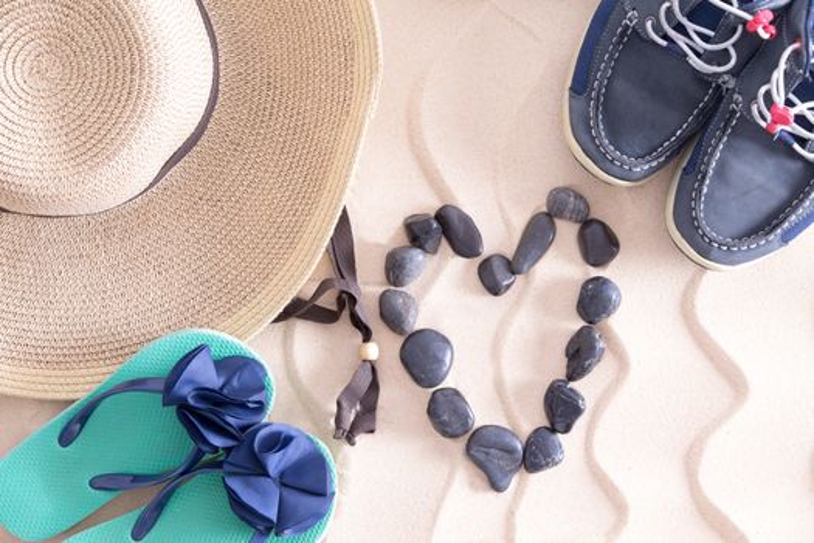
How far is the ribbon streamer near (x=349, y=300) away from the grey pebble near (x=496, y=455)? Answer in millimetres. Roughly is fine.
155
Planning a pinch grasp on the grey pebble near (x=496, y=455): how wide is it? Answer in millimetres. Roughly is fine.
37
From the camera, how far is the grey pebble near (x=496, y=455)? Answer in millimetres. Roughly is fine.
968
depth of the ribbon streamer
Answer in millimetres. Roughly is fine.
966
